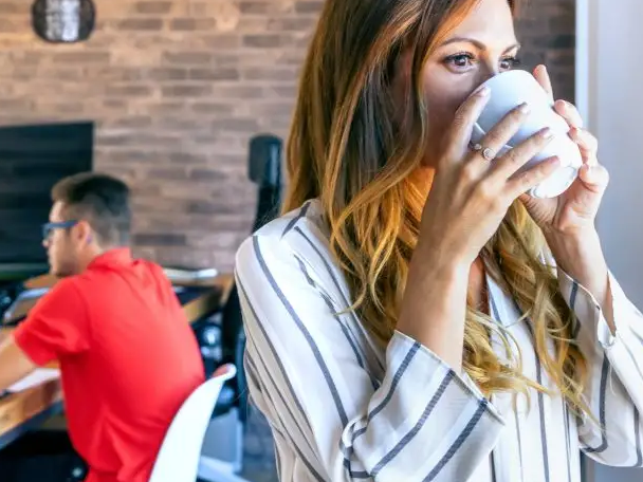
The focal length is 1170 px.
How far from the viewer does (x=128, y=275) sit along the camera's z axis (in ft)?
9.13

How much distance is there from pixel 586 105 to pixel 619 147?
0.47 ft

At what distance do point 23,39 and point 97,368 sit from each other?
2768mm

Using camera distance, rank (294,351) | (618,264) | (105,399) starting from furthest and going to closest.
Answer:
(105,399)
(618,264)
(294,351)

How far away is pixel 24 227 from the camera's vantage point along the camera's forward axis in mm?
3796

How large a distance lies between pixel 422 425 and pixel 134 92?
163 inches

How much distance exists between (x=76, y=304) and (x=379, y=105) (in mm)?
1626

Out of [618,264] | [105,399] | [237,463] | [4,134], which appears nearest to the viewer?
[618,264]

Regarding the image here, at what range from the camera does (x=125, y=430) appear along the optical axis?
2.72 meters

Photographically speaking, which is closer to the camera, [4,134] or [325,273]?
[325,273]

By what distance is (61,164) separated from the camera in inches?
164

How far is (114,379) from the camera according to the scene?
2703 millimetres

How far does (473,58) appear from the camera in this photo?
1196mm

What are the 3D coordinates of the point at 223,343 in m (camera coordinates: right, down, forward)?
(-0.35, 0.36, 4.16)

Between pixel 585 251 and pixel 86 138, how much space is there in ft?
11.1

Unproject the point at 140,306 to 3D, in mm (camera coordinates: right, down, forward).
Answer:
(-431, 155, 2757)

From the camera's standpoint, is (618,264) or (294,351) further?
(618,264)

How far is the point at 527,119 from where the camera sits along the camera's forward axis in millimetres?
1126

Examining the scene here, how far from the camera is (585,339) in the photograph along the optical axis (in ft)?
4.25

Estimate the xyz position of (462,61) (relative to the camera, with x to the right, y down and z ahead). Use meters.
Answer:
(0.14, -0.18, 1.19)

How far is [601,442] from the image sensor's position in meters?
1.32

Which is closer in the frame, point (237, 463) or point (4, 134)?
point (4, 134)

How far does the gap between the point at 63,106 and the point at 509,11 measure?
159 inches
